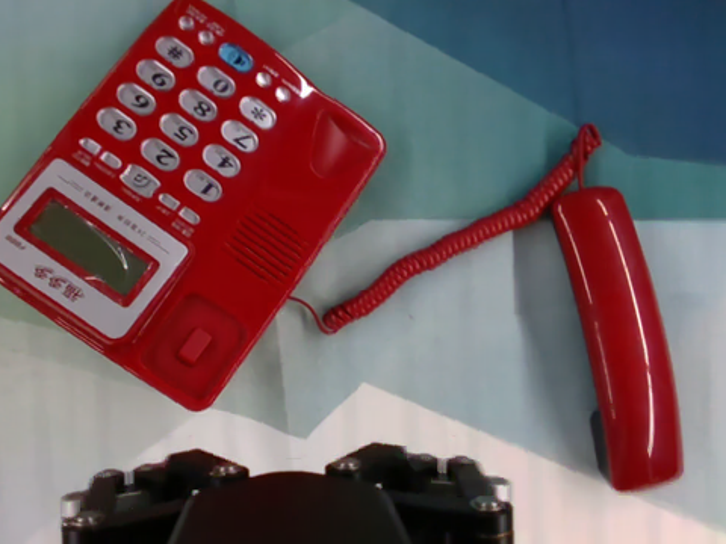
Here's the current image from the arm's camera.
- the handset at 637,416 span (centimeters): 18.8
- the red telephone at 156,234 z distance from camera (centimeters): 38.1
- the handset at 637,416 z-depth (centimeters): 42.3
